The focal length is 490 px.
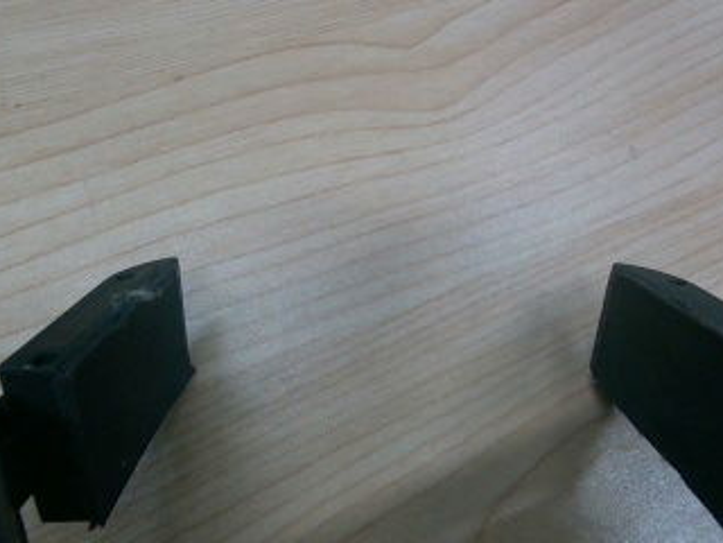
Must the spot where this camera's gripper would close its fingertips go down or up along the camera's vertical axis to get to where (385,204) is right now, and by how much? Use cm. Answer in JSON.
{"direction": "up", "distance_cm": 2.4}

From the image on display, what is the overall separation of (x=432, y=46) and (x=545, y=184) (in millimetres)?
54

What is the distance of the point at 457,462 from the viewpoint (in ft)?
0.309

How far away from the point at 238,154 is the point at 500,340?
0.254 ft

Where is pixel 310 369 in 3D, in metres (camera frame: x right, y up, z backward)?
(-0.011, -0.020, -0.101)

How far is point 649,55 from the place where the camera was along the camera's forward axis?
144 mm

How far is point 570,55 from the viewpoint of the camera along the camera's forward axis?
0.143m

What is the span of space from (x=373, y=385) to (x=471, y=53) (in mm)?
100

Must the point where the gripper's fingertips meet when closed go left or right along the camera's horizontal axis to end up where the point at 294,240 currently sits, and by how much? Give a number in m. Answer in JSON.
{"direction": "left", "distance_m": 0.021}

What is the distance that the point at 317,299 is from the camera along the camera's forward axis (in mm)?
107

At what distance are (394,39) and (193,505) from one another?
5.12 inches

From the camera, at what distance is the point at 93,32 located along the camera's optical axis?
0.141m

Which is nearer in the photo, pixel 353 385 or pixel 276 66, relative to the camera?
pixel 353 385

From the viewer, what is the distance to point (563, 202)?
0.120 meters

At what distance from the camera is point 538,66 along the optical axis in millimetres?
140

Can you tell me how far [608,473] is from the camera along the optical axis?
0.094 meters

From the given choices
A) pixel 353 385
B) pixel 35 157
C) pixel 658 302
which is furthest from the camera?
pixel 35 157

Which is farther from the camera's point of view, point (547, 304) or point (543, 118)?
point (543, 118)

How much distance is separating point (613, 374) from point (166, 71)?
13.4 cm

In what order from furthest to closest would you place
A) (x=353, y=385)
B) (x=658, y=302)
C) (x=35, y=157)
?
1. (x=35, y=157)
2. (x=353, y=385)
3. (x=658, y=302)

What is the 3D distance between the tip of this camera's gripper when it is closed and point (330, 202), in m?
0.028

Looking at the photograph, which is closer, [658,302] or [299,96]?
[658,302]

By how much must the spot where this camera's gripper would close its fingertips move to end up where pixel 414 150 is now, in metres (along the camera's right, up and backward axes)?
(0.008, 0.038, -0.012)

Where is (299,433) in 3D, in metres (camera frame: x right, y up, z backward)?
(-0.012, -0.032, -0.095)

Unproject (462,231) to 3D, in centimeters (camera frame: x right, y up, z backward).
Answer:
(2.3, 0.9, -11.6)

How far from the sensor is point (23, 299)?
0.344 ft
